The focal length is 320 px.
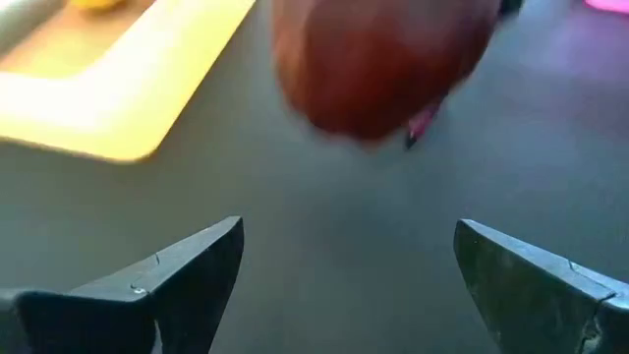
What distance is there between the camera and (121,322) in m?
0.05

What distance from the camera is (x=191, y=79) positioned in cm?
21.7

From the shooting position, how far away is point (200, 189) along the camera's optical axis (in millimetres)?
183

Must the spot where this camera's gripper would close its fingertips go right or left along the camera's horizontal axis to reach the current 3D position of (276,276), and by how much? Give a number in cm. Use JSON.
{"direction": "left", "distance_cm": 3.0}

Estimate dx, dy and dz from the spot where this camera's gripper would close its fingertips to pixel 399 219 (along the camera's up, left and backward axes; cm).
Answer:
(-0.2, -3.3, -5.9)

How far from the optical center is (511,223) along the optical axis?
16.6 centimetres

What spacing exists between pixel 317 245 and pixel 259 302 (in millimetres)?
39

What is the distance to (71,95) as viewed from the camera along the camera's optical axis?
14.6cm

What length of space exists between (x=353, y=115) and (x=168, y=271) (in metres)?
0.07

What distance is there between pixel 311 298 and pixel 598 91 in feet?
0.79

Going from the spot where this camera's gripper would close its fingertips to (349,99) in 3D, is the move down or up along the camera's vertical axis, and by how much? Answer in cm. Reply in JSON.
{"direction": "up", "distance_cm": 4.4}

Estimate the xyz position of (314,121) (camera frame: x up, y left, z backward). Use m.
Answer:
(0.020, 0.001, -0.108)

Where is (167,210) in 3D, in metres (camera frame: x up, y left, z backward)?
(-0.017, 0.083, -0.176)

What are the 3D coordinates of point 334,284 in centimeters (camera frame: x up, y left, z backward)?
(-5.0, -0.8, -15.1)

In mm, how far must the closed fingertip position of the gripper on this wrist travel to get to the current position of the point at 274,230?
67

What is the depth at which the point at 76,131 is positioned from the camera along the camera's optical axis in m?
0.17

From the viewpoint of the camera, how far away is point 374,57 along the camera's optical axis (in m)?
0.09

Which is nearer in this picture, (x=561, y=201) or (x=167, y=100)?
(x=561, y=201)

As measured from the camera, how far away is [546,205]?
0.17m

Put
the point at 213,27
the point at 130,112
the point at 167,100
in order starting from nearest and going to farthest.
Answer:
the point at 130,112 < the point at 167,100 < the point at 213,27

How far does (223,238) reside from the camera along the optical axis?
8.8cm

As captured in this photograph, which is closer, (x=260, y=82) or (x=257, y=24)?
(x=260, y=82)

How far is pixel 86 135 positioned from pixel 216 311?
0.14 meters

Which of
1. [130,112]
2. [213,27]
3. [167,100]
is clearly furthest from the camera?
[213,27]

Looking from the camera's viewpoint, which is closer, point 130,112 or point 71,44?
point 130,112

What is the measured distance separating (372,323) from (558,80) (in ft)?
0.71

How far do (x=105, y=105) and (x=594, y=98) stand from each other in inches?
11.76
